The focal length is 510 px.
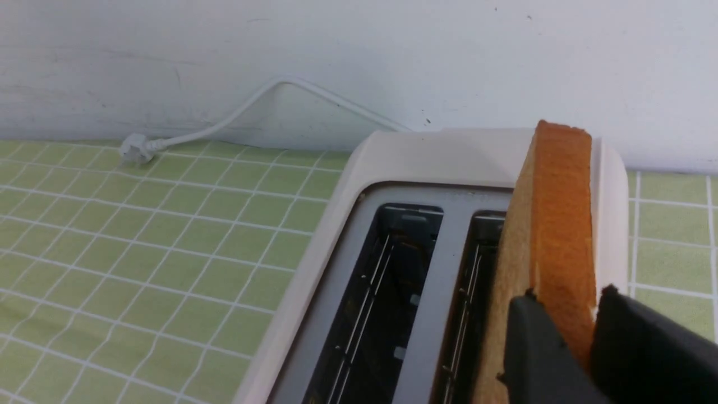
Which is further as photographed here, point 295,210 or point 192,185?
point 192,185

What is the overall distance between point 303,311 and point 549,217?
10.3 centimetres

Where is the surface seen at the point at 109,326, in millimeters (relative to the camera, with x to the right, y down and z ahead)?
(-221, 98, 435)

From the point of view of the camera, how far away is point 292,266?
1.399 feet

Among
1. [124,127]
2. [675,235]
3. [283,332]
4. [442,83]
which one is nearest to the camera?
[283,332]

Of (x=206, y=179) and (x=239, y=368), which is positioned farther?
(x=206, y=179)

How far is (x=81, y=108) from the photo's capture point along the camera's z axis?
622 millimetres

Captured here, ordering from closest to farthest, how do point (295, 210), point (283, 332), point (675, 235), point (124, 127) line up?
point (283, 332)
point (675, 235)
point (295, 210)
point (124, 127)

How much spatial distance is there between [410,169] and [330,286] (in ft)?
0.199

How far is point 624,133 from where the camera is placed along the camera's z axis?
0.400 meters

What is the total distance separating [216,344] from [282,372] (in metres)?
0.237

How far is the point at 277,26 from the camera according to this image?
425 millimetres

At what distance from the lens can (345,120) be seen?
1.601 ft

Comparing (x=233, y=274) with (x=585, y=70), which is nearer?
(x=585, y=70)

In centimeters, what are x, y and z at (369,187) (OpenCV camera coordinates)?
(0.0, -1.1, 23.0)

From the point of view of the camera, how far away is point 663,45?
1.100 feet

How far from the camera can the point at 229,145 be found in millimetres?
573

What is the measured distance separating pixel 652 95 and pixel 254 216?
344mm

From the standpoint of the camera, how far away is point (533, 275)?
0.117 metres

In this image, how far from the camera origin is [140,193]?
55.3 centimetres

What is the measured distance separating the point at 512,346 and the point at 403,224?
0.418 feet

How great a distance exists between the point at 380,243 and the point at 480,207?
49mm

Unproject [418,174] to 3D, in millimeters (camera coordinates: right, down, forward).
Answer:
(21, -16, 215)
